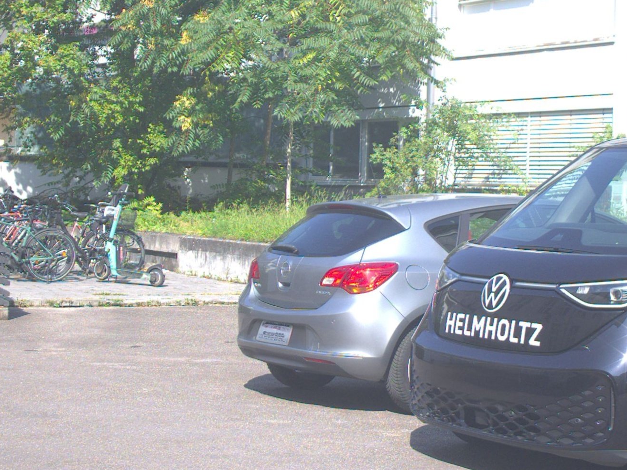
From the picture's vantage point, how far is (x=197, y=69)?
2554 centimetres

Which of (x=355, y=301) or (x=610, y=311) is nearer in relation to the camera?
(x=610, y=311)

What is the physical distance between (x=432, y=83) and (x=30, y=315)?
12.6m

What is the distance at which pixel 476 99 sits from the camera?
2765cm

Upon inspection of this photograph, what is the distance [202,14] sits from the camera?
28.3 m

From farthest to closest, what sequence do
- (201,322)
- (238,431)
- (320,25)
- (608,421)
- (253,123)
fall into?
1. (253,123)
2. (320,25)
3. (201,322)
4. (238,431)
5. (608,421)

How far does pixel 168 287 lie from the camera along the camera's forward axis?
21.4m

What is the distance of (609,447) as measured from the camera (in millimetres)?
8034

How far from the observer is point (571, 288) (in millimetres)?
8377

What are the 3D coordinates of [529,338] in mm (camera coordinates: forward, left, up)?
(8310, -1092, -523)

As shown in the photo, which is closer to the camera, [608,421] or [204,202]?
[608,421]

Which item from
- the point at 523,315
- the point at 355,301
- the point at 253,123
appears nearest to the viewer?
the point at 523,315

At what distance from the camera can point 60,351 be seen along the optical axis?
582 inches

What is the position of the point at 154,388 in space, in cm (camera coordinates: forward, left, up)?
(1194, 116, -111)

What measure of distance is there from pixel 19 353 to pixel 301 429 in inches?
195

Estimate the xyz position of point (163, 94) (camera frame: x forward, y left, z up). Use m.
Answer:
(27.00, 2.48, 2.30)

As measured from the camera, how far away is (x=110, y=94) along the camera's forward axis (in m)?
27.0

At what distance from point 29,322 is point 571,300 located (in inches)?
395

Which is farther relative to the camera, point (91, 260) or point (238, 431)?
point (91, 260)

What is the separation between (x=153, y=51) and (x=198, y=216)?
276 centimetres

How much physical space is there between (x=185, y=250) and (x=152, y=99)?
117 inches

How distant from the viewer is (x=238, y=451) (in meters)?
9.34

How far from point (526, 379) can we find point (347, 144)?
19.9 m
